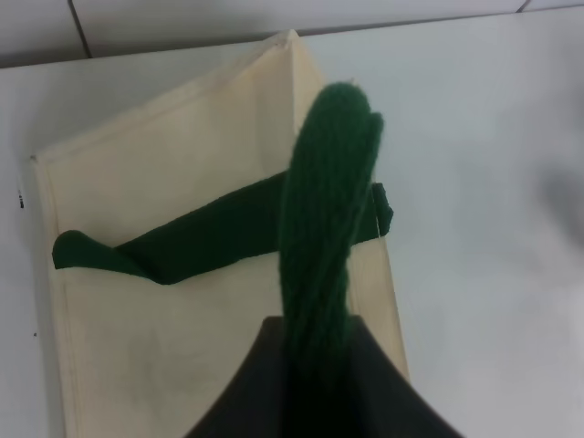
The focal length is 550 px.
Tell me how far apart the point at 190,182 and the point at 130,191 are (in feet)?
0.155

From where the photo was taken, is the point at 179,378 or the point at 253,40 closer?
the point at 179,378

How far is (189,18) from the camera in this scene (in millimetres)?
475

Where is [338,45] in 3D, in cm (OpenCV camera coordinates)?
(4.3, -15.3, 49.9)

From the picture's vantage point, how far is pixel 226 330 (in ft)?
1.391

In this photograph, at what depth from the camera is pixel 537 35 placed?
0.535 m

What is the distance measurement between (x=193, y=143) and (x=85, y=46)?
0.140 m

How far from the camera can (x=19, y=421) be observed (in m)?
0.404

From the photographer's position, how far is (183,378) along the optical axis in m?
0.416

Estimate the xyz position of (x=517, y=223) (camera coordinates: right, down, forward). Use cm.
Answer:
(20.1, 0.6, 49.5)

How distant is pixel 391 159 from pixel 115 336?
0.269 meters

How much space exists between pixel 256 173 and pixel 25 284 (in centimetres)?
19.3

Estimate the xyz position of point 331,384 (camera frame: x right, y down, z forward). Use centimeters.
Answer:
(0.7, 2.8, 9.1)

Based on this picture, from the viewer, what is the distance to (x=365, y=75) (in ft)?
1.632

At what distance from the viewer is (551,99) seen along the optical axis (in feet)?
1.719

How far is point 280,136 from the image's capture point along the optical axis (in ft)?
1.462

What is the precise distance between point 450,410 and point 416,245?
13.5cm

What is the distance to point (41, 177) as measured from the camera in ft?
1.432

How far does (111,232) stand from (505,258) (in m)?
0.330
